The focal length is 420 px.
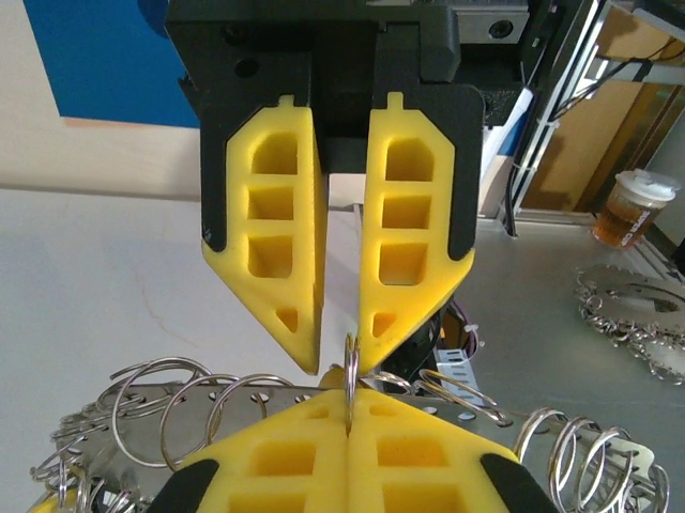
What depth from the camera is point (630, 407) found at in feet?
1.71

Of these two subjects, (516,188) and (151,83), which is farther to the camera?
(516,188)

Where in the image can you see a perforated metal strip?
[247, 399]

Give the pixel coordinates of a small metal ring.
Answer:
(350, 364)

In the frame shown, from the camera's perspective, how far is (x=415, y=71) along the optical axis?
0.322 feet

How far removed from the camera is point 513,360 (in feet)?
1.83

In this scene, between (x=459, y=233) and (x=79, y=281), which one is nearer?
(x=459, y=233)

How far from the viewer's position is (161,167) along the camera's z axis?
738mm

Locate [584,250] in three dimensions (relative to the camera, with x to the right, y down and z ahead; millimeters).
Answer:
(447, -10, 773)

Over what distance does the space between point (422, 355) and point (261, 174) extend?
47.2 centimetres

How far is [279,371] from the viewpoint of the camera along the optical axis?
507 millimetres

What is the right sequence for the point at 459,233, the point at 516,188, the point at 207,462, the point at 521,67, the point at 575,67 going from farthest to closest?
the point at 516,188 → the point at 575,67 → the point at 521,67 → the point at 459,233 → the point at 207,462

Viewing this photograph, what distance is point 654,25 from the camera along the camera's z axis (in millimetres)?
535

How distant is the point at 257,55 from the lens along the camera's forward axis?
0.11 m

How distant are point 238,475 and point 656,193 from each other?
33.82 inches

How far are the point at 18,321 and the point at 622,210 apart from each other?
0.95 meters

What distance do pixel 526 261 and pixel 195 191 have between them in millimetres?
605

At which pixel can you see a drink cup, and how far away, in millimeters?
(632,208), 738 millimeters

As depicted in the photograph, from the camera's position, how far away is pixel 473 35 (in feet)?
0.38

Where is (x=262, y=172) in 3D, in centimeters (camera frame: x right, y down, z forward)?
(-2.0, -2.1, 10.6)
